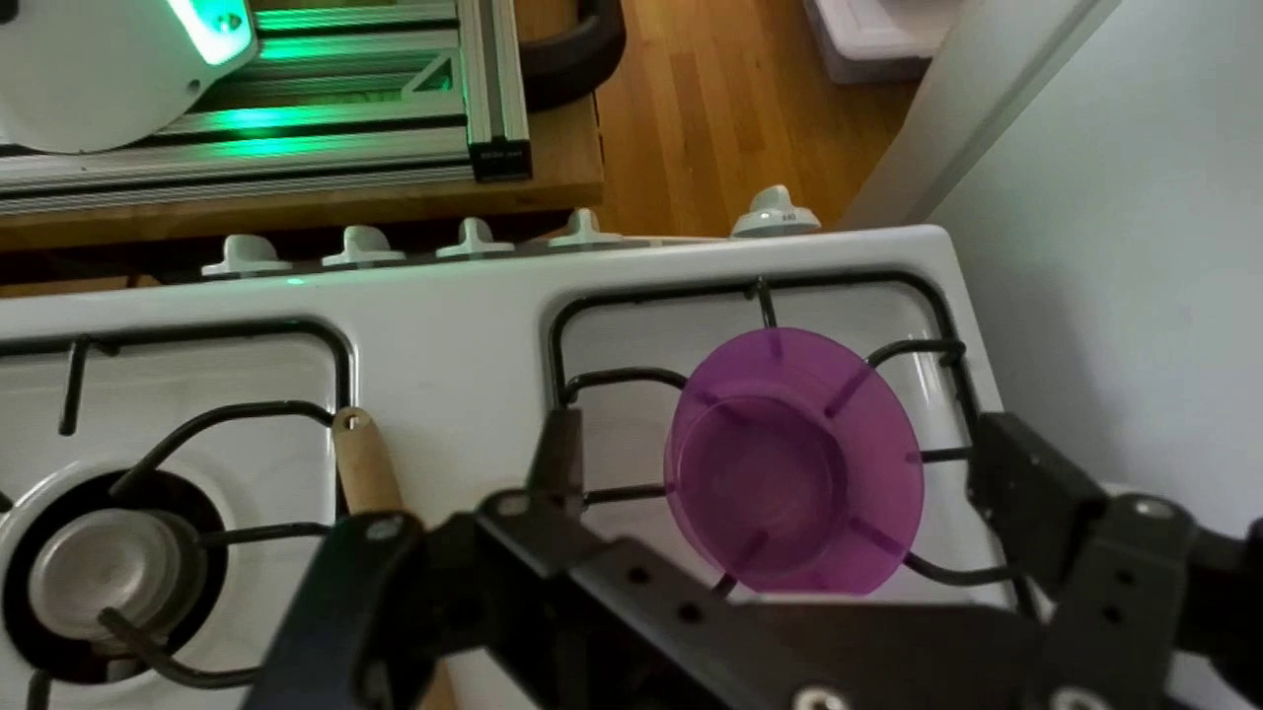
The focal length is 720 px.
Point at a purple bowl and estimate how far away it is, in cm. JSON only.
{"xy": [779, 472], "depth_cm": 36.7}
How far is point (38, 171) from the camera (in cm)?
41.8
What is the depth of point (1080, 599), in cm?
8.7
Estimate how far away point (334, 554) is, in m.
0.101
